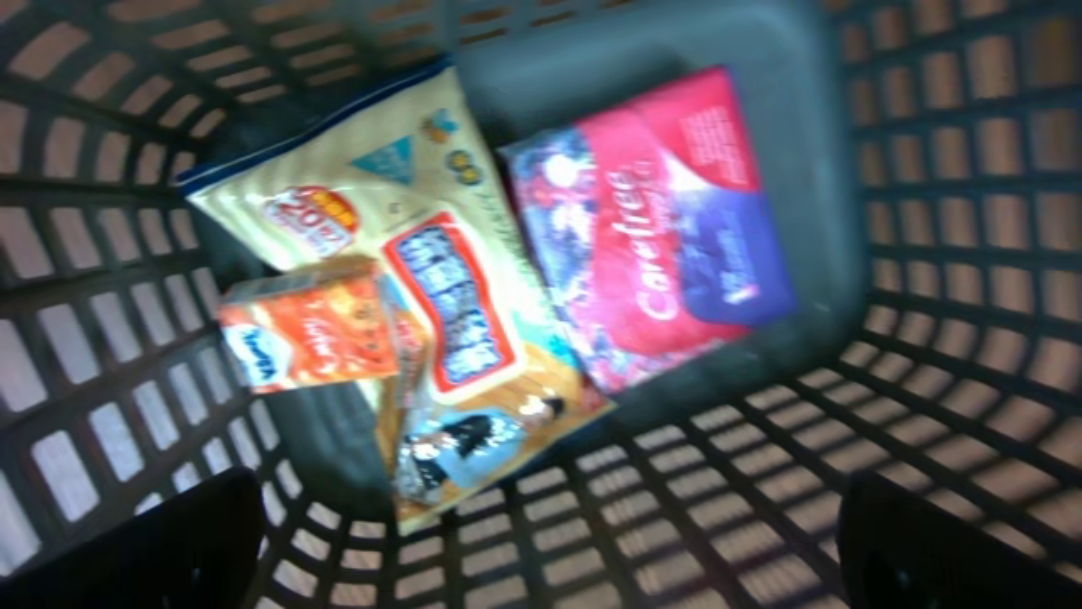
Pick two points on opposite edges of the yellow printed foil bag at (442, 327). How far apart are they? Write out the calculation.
Real size ≈ 19.7 cm
Edge pixels: (316, 125), (525, 460)
Size in pixels = √((525 − 316)² + (460 − 125)²) = 395 px
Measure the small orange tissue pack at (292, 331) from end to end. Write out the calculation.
Real size ≈ 7.6 cm
Edge pixels: (227, 340), (386, 319)
Size in pixels = √((386 − 227)² + (340 − 319)²) = 160 px
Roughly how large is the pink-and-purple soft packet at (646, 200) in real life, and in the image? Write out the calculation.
Real size ≈ 12.9 cm
Edge pixels: (611, 110), (706, 351)
Size in pixels = √((706 − 611)² + (351 − 110)²) = 259 px
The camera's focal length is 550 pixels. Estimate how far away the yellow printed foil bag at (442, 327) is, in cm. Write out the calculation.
Depth = focal length × real size / size in pixels = 550 × 19.7 / 395 = 27.4 cm
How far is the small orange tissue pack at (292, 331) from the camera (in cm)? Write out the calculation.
Depth = focal length × real size / size in pixels = 550 × 7.6 / 160 = 26.1 cm
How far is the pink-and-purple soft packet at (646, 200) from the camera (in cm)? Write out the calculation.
Depth = focal length × real size / size in pixels = 550 × 12.9 / 259 = 27.4 cm
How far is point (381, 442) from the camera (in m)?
0.289
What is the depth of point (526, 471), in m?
0.321
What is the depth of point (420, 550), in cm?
27.9
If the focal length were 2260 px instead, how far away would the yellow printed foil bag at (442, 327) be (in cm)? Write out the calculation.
Depth = focal length × real size / size in pixels = 2260 × 19.7 / 395 = 112.7 cm
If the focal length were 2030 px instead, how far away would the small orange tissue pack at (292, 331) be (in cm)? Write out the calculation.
Depth = focal length × real size / size in pixels = 2030 × 7.6 / 160 = 96.4 cm
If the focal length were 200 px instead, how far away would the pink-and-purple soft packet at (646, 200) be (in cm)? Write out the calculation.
Depth = focal length × real size / size in pixels = 200 × 12.9 / 259 = 10.0 cm
